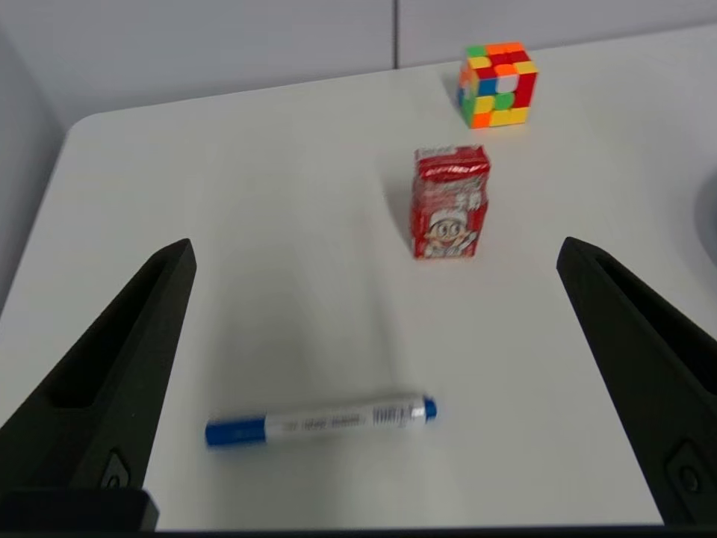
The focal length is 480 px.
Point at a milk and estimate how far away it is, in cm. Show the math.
Location: (449, 202)
Endpoints: (411, 200), (487, 204)
Apparent size = √((487 - 411)² + (204 - 200)²) = 76 px
Actual size ≈ 5.3 cm
Depth = focal length · actual size / apparent size = 480 · 5.3 / 76 = 33.5 cm
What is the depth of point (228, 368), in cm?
33.8
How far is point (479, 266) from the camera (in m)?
0.375
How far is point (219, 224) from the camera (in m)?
0.424
